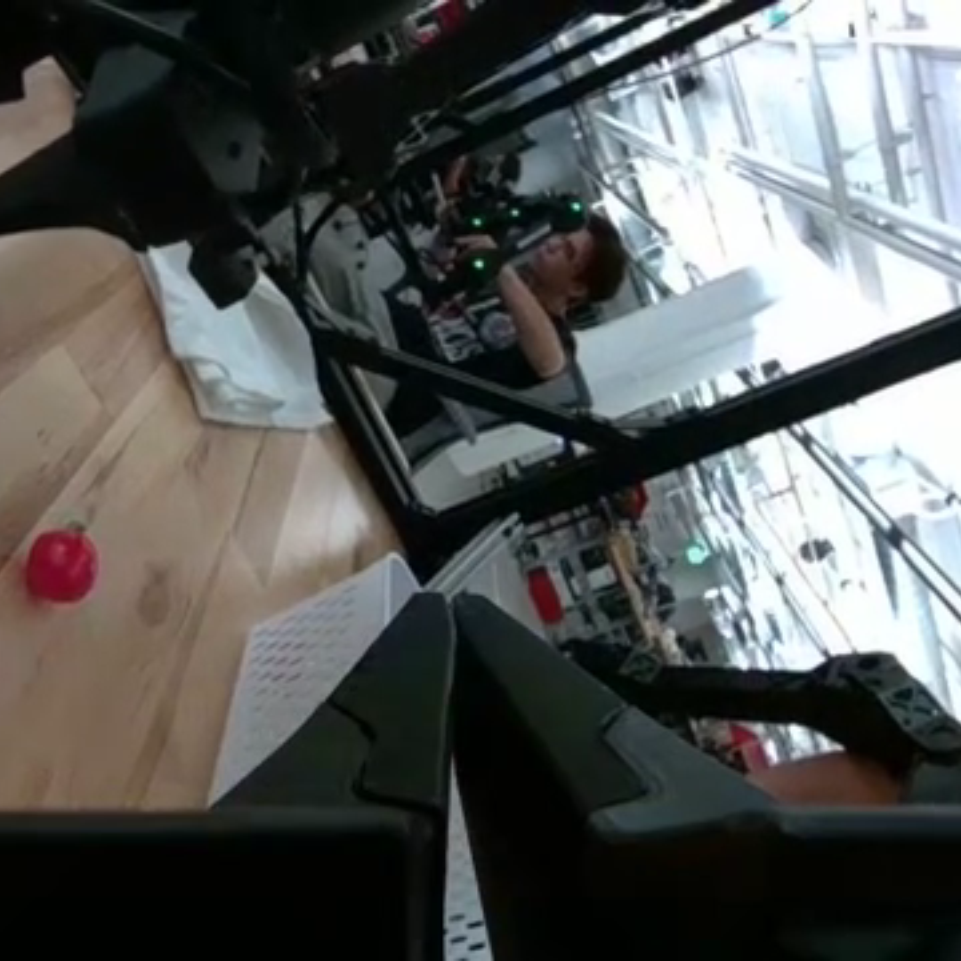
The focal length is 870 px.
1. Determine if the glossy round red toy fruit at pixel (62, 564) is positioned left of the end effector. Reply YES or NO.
YES
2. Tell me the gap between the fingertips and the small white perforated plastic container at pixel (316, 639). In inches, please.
12.1 inches
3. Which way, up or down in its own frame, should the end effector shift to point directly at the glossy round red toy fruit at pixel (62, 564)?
down
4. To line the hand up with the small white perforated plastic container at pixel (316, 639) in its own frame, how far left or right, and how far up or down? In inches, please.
left by 1.7 inches, then down by 6.0 inches
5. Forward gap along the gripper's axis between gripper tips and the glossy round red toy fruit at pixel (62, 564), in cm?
17.7 centimetres
